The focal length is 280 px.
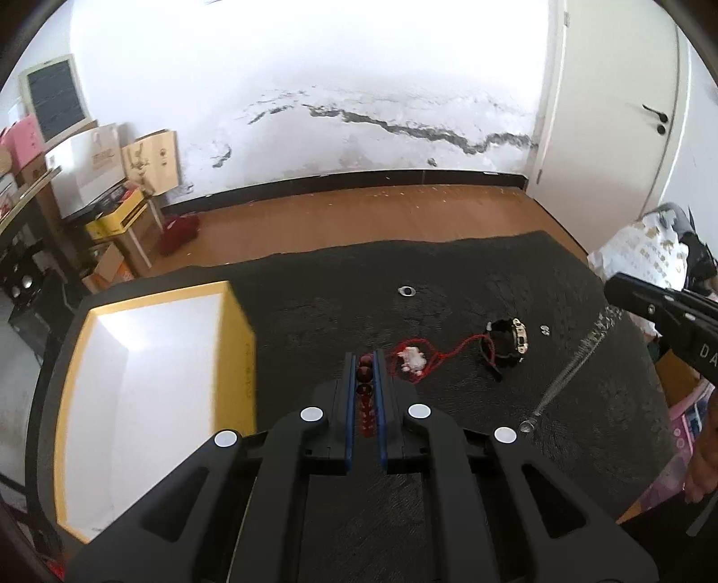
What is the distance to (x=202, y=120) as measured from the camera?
3.533ft

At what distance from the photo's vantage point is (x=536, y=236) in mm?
528

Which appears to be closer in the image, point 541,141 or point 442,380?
point 442,380

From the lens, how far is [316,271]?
0.442m

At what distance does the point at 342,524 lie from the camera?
0.200 meters

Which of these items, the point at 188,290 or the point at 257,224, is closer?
the point at 188,290

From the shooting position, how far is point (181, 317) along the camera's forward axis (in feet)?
0.968

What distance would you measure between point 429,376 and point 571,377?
22.3 centimetres

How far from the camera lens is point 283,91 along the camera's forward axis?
108.6 centimetres

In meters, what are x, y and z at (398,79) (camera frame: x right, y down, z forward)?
(0.199, -1.117, 1.127)

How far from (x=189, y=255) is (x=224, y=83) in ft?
3.009

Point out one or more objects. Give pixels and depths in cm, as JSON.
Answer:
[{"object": "yellow box", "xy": [157, 380], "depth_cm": 29.2}, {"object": "dark mat", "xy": [470, 269], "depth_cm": 44.7}]

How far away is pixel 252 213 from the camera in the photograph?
4.660ft

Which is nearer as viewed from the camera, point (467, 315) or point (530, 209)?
point (467, 315)

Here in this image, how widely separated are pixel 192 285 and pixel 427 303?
15.84 inches

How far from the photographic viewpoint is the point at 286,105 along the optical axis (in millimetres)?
1146

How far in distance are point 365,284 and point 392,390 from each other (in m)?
0.334

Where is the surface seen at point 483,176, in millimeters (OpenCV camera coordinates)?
(820, -771, 1605)
